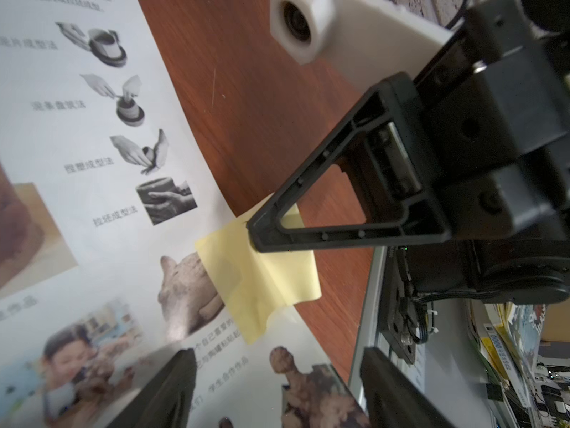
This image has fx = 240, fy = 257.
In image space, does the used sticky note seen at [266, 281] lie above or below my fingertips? In the 2D image, the used sticky note seen at [266, 281] is above the fingertips.
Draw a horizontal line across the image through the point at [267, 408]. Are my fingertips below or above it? In the image, the fingertips are above the point at [267, 408].
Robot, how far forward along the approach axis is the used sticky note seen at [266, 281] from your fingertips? 39 mm ahead.
